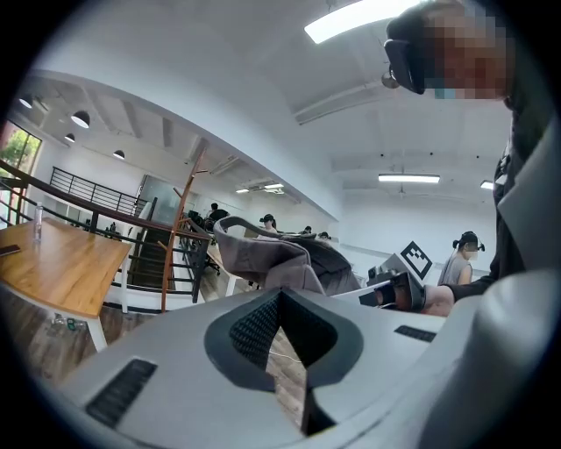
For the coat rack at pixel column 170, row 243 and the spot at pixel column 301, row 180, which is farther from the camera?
spot at pixel column 301, row 180
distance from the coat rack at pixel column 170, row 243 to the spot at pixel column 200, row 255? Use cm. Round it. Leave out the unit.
72
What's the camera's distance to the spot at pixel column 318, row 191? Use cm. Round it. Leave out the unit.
287
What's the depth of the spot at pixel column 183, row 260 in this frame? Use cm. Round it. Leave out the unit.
242
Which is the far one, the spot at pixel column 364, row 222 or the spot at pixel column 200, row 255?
spot at pixel column 364, row 222
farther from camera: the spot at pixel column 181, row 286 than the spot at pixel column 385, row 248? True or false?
False
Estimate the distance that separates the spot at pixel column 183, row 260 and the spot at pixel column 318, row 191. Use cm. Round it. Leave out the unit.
333
